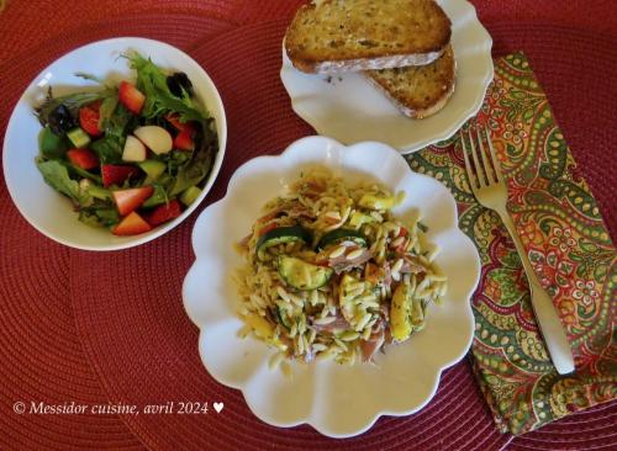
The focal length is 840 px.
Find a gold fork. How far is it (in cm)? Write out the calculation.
Position in the image: (497, 200)
Edge pixels: (468, 128), (569, 370)
Size in the image = √((569 − 468)² + (370 − 128)²) = 262 px
True size ≈ 20.2 cm
Depth = focal length × true size ÷ size in the image = 840 × 20.2 ÷ 262 = 64.8 cm
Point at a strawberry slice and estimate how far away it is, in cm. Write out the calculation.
Position in the image: (131, 199)
Edge pixels: (116, 205), (153, 189)
Size in the image = √((153 − 116)² + (205 − 189)²) = 40 px
True size ≈ 3.1 cm
Depth = focal length × true size ÷ size in the image = 840 × 3.1 ÷ 40 = 65.1 cm
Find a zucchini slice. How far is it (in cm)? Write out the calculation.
Position in the image: (401, 313)
Edge pixels: (400, 340), (402, 284)
Size in the image = √((402 − 400)² + (340 − 284)²) = 56 px
True size ≈ 4.0 cm
Depth = focal length × true size ÷ size in the image = 840 × 4.0 ÷ 56 = 60.0 cm
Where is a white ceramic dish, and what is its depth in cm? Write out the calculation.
Position in the image: (328, 381)
Edge pixels: (237, 171), (410, 413)
Size in the image = √((410 − 237)² + (413 − 171)²) = 297 px
True size ≈ 21.7 cm
Depth = focal length × true size ÷ size in the image = 840 × 21.7 ÷ 297 = 61.4 cm
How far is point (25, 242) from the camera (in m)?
0.682
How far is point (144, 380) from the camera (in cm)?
64.0
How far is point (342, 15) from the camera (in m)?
0.694
